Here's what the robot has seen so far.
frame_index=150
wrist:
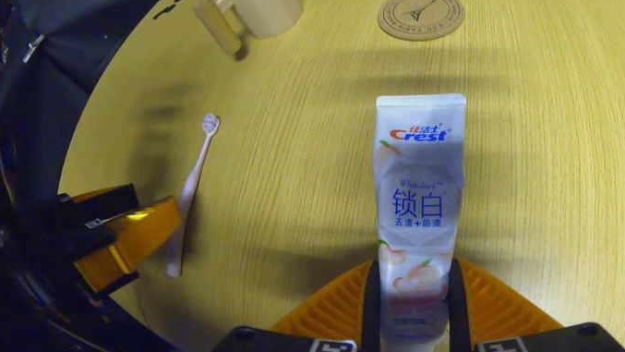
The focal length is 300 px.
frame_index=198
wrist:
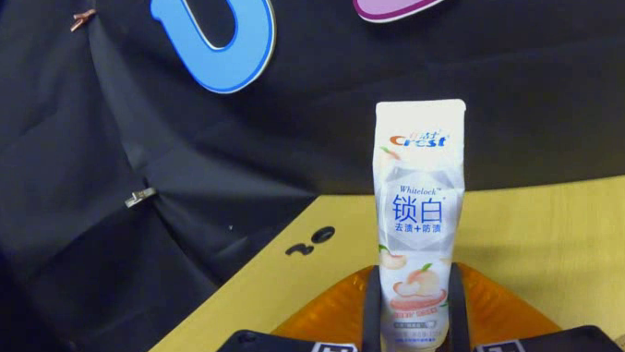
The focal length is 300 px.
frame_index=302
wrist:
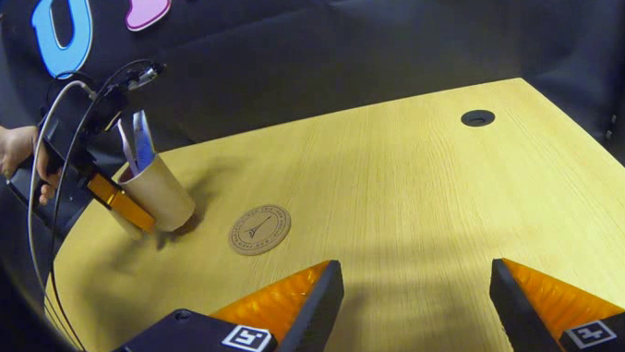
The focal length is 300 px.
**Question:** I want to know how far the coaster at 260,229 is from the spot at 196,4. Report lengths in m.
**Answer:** 0.428 metres.

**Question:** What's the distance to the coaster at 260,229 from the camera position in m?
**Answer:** 0.358 metres.

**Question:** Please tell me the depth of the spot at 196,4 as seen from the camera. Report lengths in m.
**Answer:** 0.415 metres.

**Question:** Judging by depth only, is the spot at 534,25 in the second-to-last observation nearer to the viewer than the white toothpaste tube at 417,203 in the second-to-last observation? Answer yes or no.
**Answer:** No.

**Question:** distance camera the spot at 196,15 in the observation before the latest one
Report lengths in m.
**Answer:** 0.407 metres.

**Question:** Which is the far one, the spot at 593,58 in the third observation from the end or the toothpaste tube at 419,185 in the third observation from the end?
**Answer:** The spot at 593,58 in the third observation from the end.

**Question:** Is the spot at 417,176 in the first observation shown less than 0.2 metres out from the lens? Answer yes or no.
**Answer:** Yes.

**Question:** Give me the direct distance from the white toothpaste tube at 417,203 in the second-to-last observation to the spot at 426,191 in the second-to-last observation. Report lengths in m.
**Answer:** 0.006 metres.

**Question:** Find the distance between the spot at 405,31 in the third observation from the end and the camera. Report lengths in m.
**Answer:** 0.241 metres.

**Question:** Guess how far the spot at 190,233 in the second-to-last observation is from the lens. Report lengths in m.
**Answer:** 0.902 metres.

